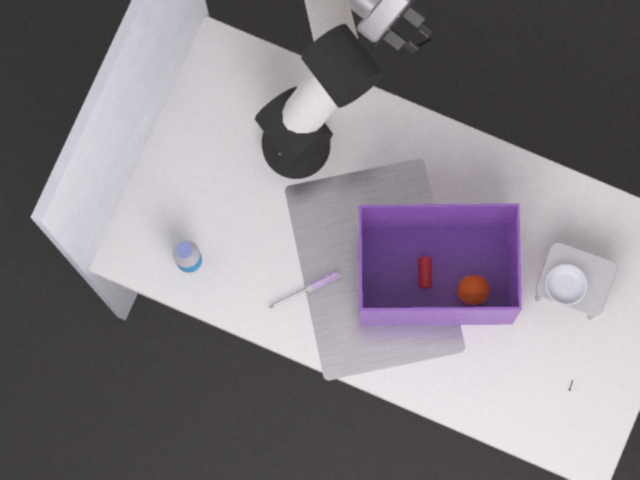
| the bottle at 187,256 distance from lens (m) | 3.92 |
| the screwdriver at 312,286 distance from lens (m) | 4.02 |
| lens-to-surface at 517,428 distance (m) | 3.99 |
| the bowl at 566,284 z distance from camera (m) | 3.93 |
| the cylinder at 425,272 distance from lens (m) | 4.01 |
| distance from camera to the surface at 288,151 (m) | 3.88 |
